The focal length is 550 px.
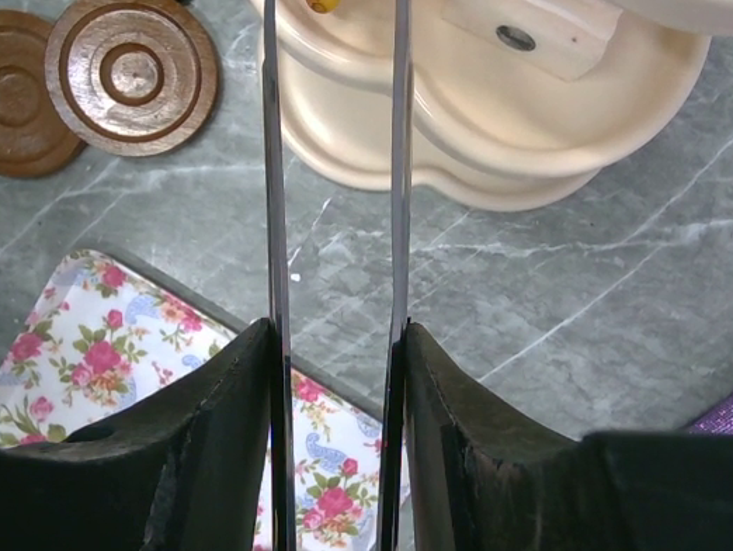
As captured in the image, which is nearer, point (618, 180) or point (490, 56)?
point (490, 56)

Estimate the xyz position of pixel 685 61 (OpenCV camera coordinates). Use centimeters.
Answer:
(13.5, -9.0, 23.1)

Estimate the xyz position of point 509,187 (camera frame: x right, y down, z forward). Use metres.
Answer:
(0.096, -0.059, 0.374)

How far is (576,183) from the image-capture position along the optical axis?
0.371m

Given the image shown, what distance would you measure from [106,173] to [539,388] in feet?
1.145

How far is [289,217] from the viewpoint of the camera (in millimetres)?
389

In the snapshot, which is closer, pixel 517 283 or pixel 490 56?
pixel 490 56

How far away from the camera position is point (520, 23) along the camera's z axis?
21.6 cm

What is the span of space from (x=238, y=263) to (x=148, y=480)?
13.40 inches

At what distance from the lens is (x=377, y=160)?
1.231 ft

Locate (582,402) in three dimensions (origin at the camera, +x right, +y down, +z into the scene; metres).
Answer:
(0.159, 0.094, 0.412)

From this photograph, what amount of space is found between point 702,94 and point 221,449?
0.414 m

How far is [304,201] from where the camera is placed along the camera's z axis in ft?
1.271

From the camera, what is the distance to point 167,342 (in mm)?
399

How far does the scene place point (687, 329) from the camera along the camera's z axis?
0.404 metres

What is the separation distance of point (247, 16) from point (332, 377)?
25.9 cm

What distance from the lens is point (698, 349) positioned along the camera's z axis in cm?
40.6

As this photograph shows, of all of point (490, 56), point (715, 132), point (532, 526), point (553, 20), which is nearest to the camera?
point (532, 526)

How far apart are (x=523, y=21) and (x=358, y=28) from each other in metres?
0.067

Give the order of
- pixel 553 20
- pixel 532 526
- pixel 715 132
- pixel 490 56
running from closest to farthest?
1. pixel 532 526
2. pixel 553 20
3. pixel 490 56
4. pixel 715 132

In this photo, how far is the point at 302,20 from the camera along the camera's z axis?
227 mm

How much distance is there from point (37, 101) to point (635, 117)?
368mm

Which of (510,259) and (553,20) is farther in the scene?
(510,259)
